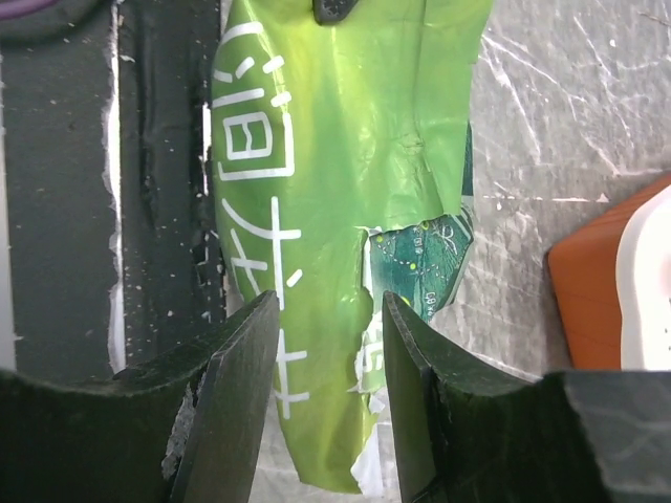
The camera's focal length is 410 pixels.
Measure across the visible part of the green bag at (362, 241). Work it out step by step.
Actual span ≈ 12.3 cm
Edge pixels: (218, 229), (466, 250)
Span in the image = √((466 − 218)² + (250 − 229)²) = 249 px
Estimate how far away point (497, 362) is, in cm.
39.5
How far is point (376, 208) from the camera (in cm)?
18.2
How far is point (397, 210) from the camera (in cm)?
18.8
